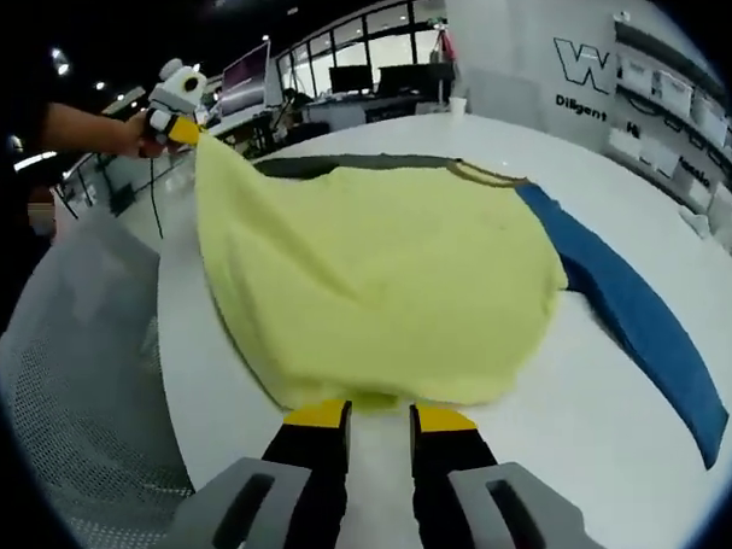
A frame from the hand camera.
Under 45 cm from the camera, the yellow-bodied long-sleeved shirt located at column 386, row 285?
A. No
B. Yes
B.
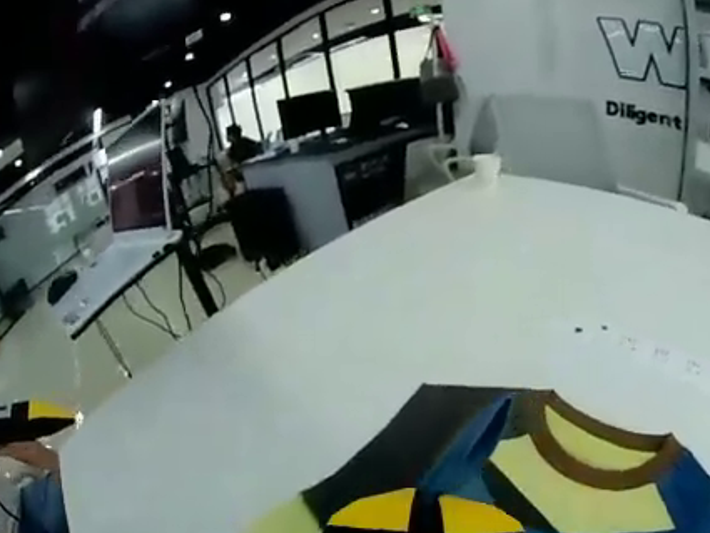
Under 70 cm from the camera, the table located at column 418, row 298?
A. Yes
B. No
A.
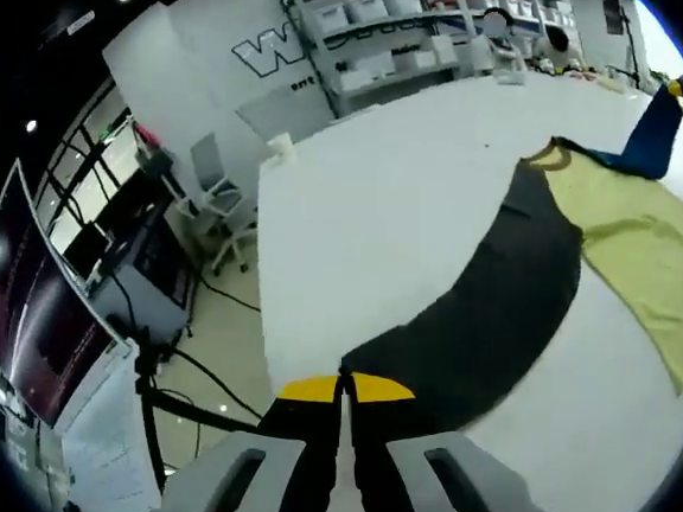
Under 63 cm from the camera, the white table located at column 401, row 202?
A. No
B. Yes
B.
